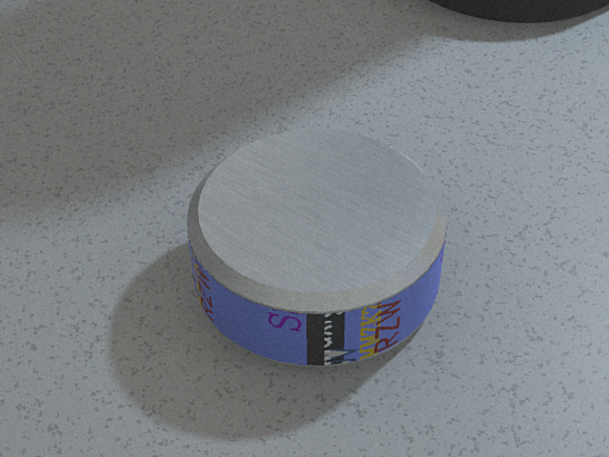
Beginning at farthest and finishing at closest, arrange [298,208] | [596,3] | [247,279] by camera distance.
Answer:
[596,3]
[298,208]
[247,279]

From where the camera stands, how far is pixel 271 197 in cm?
31.2

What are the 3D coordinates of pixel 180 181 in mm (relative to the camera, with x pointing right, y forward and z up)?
(-48, 371, 18)

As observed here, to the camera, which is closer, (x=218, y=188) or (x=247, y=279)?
(x=247, y=279)

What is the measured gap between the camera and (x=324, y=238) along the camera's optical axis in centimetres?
29.8

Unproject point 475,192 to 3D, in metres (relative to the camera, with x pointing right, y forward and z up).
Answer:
(0.065, 0.364, 0.014)

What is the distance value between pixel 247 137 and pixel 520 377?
15.2 centimetres

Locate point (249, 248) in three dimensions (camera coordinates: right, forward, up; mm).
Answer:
(-17, 296, -6)

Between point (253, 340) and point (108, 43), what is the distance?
19.9cm

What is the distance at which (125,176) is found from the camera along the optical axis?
0.373 m

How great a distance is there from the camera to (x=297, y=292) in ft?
0.928

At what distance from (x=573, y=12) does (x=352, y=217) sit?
20.1 centimetres

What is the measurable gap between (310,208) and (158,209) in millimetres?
77

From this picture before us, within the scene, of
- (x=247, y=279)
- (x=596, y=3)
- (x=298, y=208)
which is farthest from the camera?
(x=596, y=3)

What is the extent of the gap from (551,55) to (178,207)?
7.32 inches

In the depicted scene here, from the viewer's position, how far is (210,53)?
432 millimetres

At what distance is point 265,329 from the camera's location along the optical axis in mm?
293

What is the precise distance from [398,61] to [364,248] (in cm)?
15.6

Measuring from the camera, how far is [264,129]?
1.289ft

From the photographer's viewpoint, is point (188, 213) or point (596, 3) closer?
point (188, 213)

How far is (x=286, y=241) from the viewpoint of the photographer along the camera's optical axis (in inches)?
11.72

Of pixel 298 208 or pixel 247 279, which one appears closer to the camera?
pixel 247 279

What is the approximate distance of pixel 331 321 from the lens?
0.286 metres
